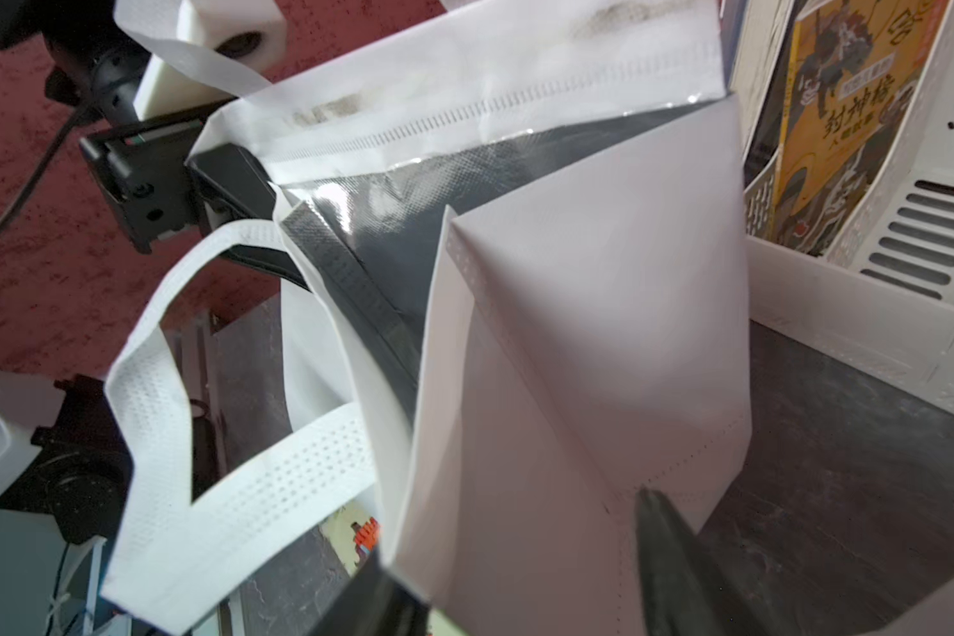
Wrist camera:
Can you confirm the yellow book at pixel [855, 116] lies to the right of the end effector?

yes

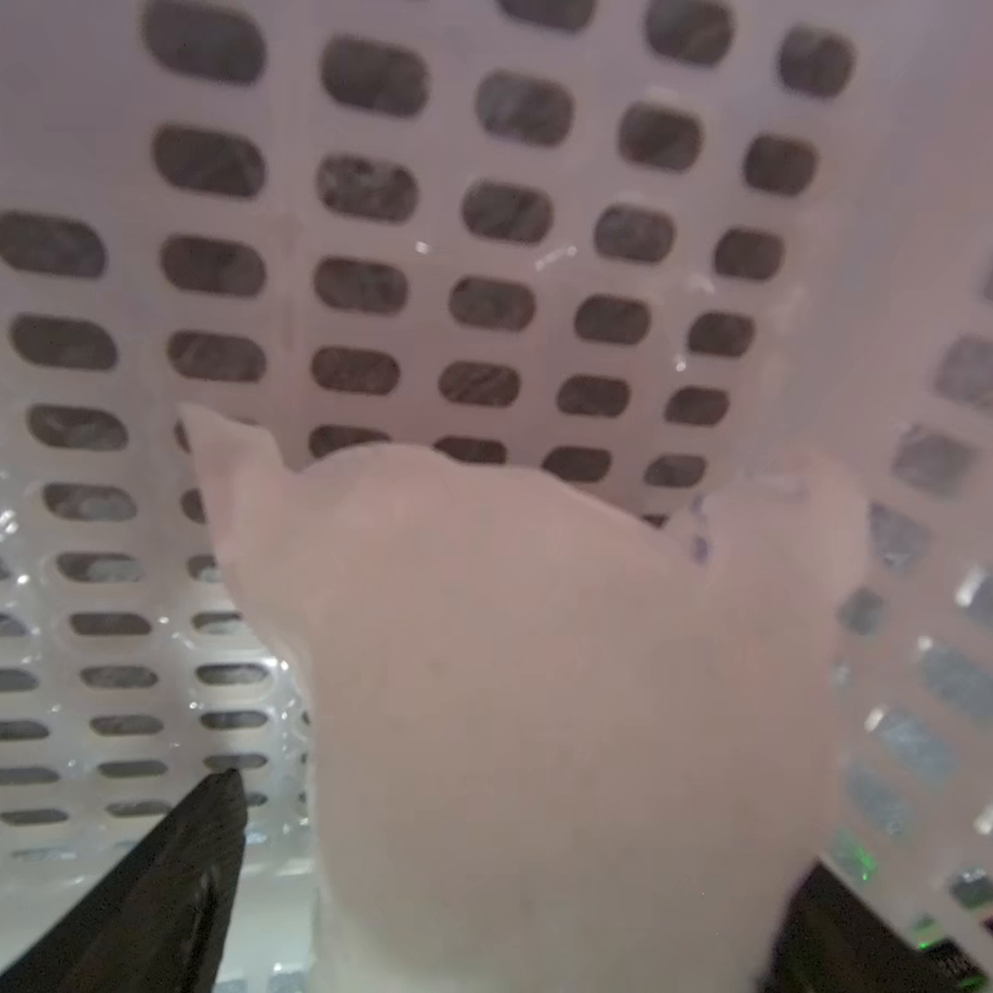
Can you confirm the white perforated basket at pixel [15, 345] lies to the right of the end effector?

no

